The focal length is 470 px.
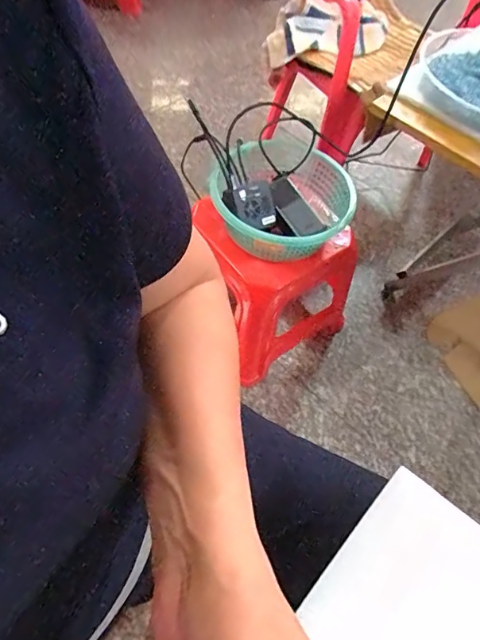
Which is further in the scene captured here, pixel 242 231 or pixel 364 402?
pixel 364 402

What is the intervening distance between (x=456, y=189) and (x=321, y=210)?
2.470 ft

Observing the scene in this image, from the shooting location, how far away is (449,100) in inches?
27.48

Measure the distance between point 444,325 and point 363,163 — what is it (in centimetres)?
61.8

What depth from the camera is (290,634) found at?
7.93 inches

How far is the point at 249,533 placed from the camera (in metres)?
0.230

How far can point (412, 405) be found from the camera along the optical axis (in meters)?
1.026

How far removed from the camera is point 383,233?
1332 millimetres

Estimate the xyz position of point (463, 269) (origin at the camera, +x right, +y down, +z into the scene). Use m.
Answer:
(0.640, -0.144, 1.357)

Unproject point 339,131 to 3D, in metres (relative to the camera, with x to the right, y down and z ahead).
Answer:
(0.258, -0.488, 1.225)

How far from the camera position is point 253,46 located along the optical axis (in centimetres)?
190.3

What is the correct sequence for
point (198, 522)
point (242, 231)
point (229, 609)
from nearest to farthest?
1. point (229, 609)
2. point (198, 522)
3. point (242, 231)

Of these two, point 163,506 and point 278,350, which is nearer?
point 163,506

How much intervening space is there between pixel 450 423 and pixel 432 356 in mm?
162

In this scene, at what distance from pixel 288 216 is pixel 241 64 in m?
1.121

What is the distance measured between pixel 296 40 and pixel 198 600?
126.5 cm

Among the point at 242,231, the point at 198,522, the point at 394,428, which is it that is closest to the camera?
the point at 198,522

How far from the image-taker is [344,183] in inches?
34.11

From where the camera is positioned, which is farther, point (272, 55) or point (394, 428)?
point (272, 55)

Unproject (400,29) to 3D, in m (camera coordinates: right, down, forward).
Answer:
(0.420, -0.761, 1.242)

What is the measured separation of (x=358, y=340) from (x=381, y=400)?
155 mm

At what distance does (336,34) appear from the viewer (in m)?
1.123

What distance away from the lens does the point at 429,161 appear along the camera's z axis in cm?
142.2
